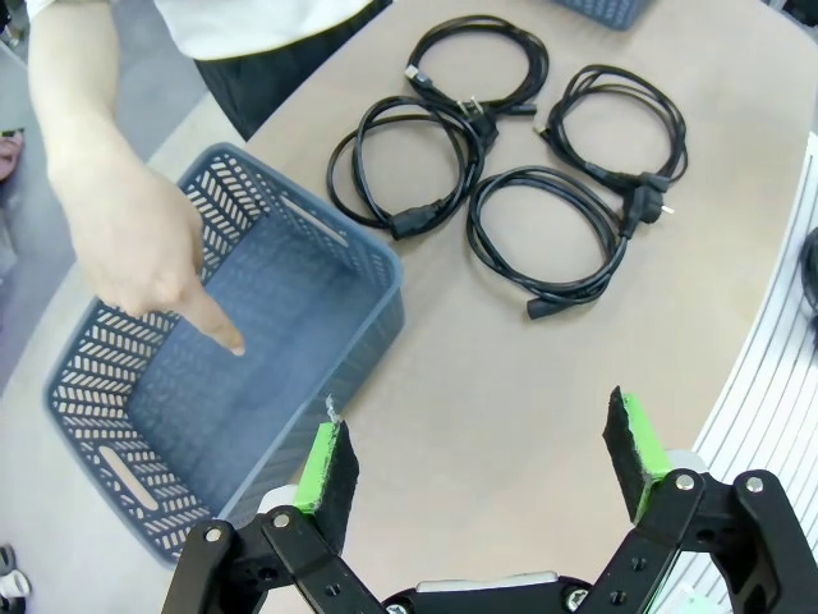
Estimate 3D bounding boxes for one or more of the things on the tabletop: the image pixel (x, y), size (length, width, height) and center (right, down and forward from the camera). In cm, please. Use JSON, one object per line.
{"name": "coiled black power cable", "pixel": [550, 298], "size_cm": [16.3, 14.8, 2.4], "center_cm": [14.0, -7.9, 44.0]}
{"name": "coiled black power cable", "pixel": [643, 193], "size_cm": [20.8, 16.8, 3.5], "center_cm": [24.3, -20.4, 45.5]}

